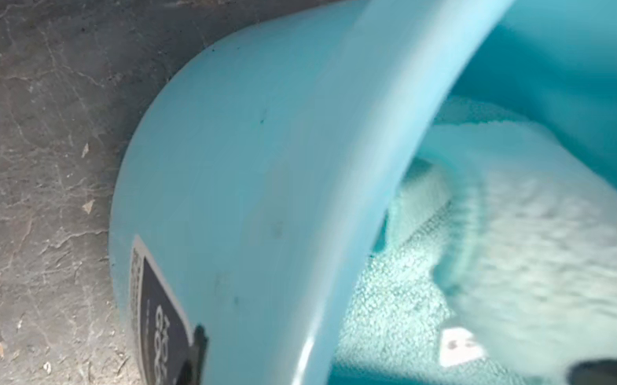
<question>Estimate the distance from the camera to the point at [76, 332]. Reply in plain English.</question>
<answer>About 0.242 m.</answer>
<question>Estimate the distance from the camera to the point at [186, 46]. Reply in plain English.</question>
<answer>About 0.253 m.</answer>
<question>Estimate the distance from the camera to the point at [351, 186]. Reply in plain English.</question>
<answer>About 0.065 m.</answer>
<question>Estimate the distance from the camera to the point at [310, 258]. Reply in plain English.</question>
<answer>About 0.064 m.</answer>
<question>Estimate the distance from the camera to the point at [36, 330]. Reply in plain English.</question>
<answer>About 0.234 m.</answer>
